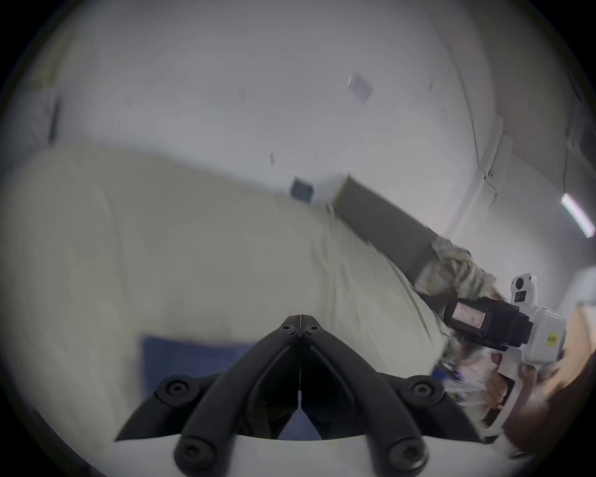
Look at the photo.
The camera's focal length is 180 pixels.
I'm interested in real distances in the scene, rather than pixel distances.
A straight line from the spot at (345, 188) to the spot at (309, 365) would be 1373 millimeters long.
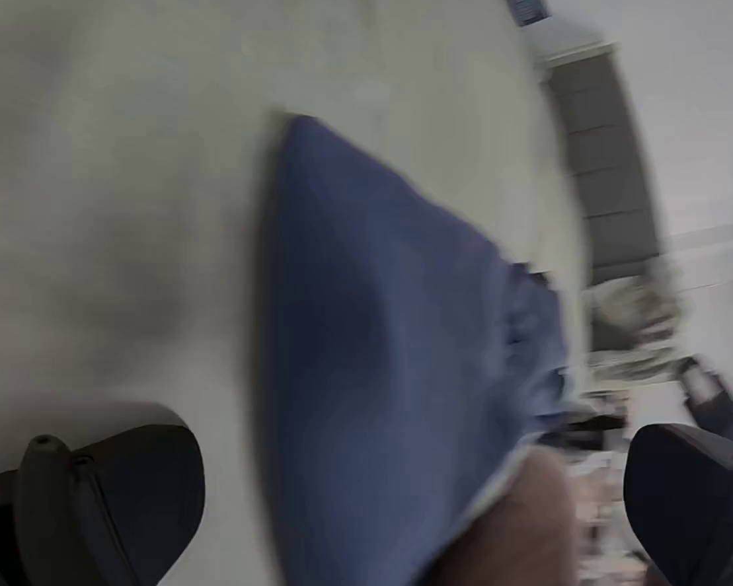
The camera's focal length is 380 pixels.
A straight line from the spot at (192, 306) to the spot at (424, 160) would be 186 millimeters long.
